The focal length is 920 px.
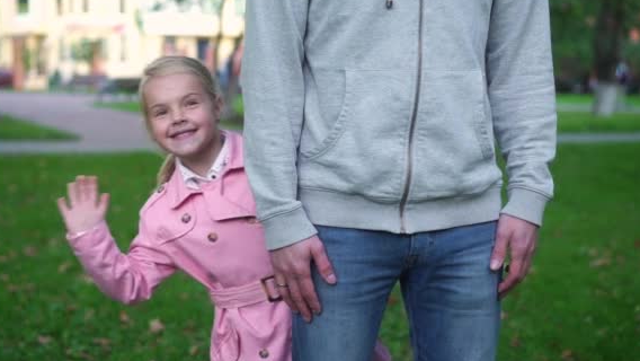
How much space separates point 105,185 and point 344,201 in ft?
28.1

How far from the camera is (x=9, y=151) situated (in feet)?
43.6

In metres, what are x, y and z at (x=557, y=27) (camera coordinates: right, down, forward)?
(8.88, -5.72, 34.54)

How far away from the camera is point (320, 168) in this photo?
6.79 ft

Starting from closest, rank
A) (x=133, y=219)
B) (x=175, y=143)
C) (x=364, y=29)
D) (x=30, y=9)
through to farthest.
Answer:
(x=364, y=29) → (x=175, y=143) → (x=133, y=219) → (x=30, y=9)

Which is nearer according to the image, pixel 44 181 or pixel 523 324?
pixel 523 324

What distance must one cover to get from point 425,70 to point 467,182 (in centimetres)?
27

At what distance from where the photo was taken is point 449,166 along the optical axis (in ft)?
6.78

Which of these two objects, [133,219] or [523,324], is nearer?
[523,324]

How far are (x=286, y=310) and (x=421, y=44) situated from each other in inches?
40.1

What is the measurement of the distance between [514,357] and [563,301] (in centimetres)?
118

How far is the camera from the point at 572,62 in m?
53.5

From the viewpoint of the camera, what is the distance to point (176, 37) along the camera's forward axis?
2160 inches

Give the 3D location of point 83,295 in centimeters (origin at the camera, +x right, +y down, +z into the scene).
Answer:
(-152, 74, 599)

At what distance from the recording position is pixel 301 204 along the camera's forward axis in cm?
204

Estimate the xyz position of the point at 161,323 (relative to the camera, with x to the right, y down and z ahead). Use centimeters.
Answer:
(-93, 84, 546)

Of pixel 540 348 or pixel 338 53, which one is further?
pixel 540 348

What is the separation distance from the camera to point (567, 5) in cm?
2983

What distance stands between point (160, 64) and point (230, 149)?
33 centimetres

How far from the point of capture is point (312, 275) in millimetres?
2098

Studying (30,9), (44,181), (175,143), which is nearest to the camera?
(175,143)

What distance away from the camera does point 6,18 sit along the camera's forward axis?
58208mm

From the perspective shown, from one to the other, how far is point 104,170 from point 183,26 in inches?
1706
